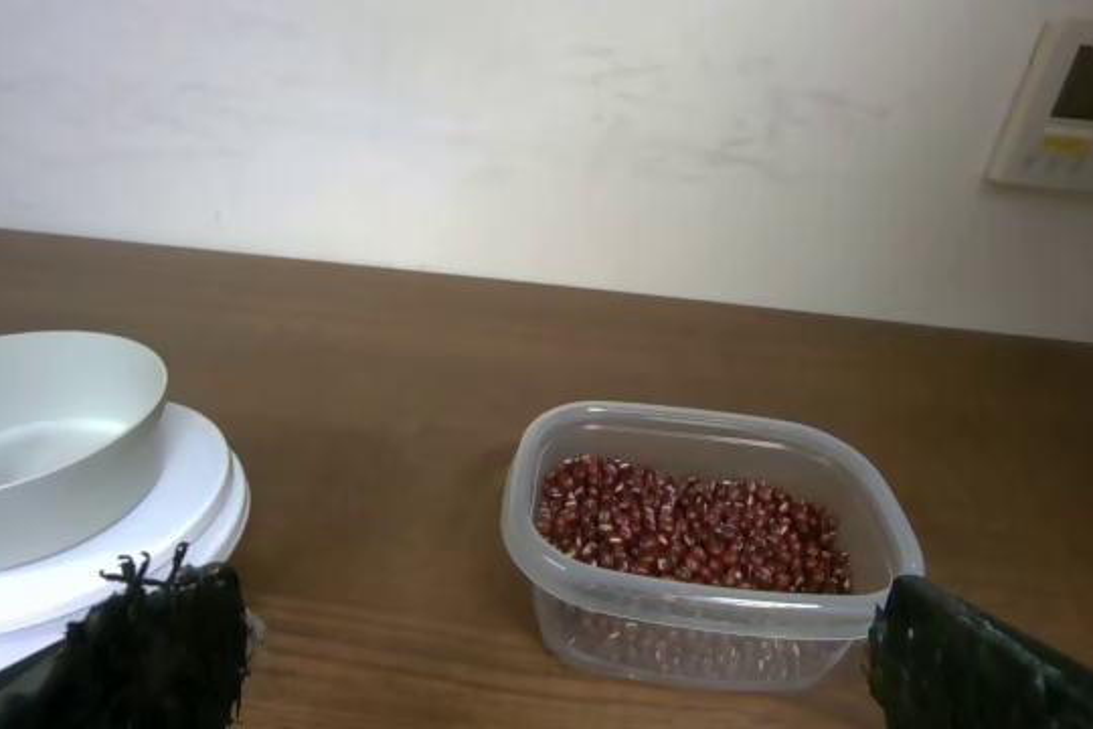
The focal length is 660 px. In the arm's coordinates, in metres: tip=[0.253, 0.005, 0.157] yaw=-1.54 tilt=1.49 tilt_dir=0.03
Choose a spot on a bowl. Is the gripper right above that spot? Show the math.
Bowl: pixel (45, 397)
Where the gripper would land: below the picture
Error right in the picture: about -0.242 m
Error up in the picture: about 0.192 m
Picture right, in the arm's axes = (cos(yaw), sin(yaw)) = (cos(-1.54), sin(-1.54)) = (0.031, -1.000)
Picture up, in the arm's axes = (-sin(yaw), cos(yaw)) = (1.000, 0.031)
Move = error right * picture right + error up * picture up = -0.242 * (0.031, -1.000) + 0.192 * (1.000, 0.031) = (0.184, 0.248) m
Goal = tip + move = (0.253, 0.005) + (0.184, 0.248) = (0.437, 0.253) m
Distance to move = sqrt(0.184^2 + 0.248^2) = 0.309 m
Lined up (within 0.02 m)? 0.309 >= 0.02, so no
